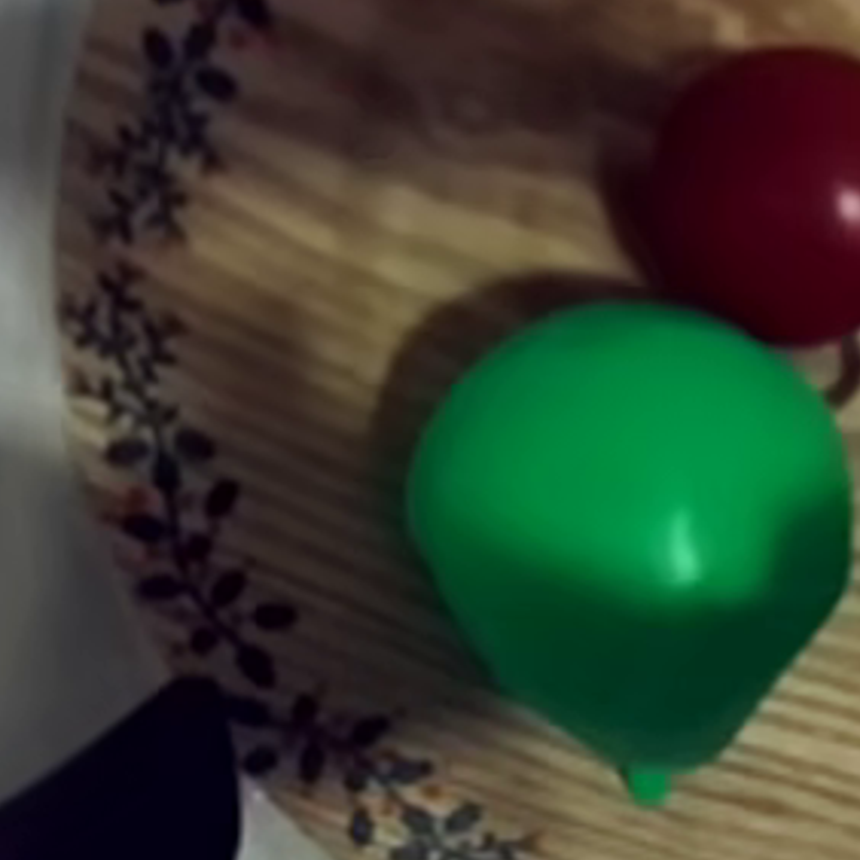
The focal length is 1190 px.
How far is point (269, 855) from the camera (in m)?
0.232
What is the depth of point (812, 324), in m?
0.179
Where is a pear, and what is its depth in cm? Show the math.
Location: (632, 523)
Edge pixels: (465, 378), (798, 650)
Apparent size = √((798 - 465)² + (650 - 378)²) = 430 px
Actual size ≈ 6.4 cm
Depth = focal length · actual size / apparent size = 1190 · 6.4 / 430 = 17.7 cm
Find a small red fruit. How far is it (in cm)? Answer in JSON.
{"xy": [803, 196], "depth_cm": 16.9}
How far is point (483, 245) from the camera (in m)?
0.210
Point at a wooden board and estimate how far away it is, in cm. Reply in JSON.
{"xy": [150, 355], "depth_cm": 19.9}
